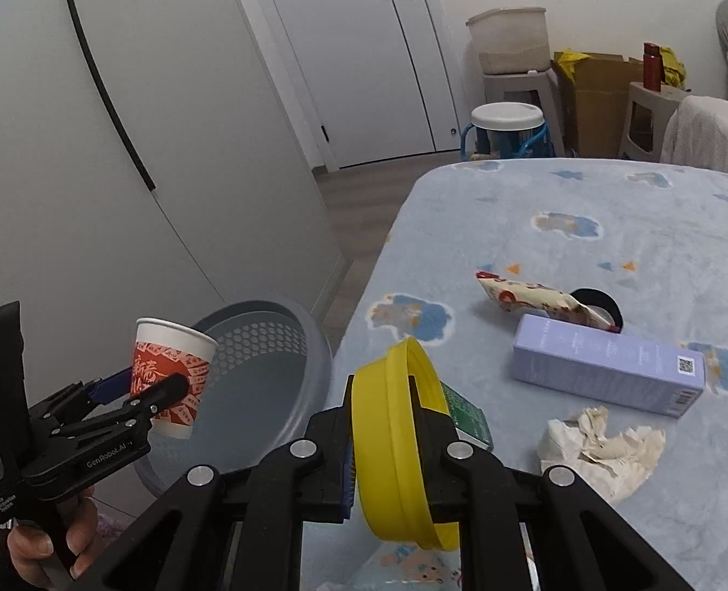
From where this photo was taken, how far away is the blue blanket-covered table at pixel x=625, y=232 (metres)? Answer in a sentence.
The camera is separated from the blue blanket-covered table at pixel x=625, y=232 by 0.303 m.
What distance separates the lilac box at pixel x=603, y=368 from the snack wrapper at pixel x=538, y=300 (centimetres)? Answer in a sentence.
The Euclidean distance from the lilac box at pixel x=603, y=368 to the snack wrapper at pixel x=538, y=300 measures 7.6 cm.
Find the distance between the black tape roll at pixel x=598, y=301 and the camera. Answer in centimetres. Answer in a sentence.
From where the picture was taken, the black tape roll at pixel x=598, y=301 is about 24.7 cm away.
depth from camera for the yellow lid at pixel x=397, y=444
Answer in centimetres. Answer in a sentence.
Measured from the camera, the yellow lid at pixel x=397, y=444 is 7.6 cm away.
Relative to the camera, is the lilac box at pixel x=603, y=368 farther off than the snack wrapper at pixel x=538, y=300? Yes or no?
No
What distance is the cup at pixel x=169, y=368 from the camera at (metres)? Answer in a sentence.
In this image, the depth of the cup at pixel x=169, y=368 is roughly 0.203 m.
